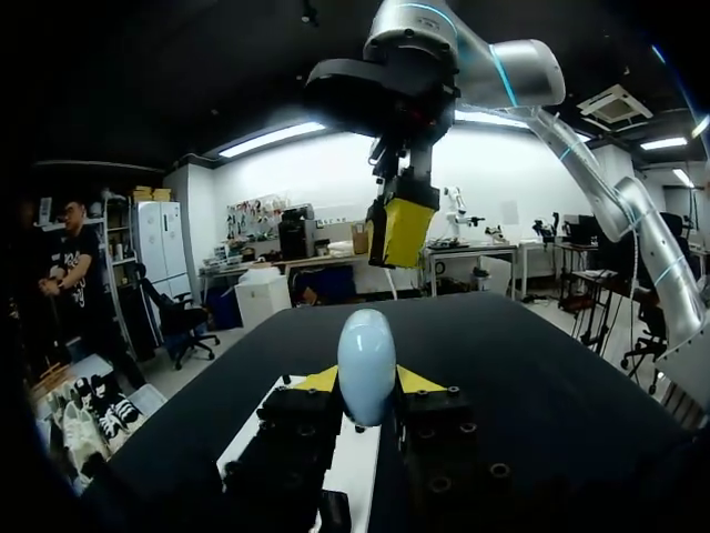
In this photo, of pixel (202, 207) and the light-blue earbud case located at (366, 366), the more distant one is pixel (202, 207).
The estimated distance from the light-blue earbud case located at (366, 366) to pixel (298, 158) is 3.57 meters.
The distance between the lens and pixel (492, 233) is 2.30 meters.
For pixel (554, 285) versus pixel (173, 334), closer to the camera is pixel (173, 334).
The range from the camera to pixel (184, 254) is 2.69 meters.
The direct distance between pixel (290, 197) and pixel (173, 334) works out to 2.37 meters.
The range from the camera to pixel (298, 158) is 2.98 meters.
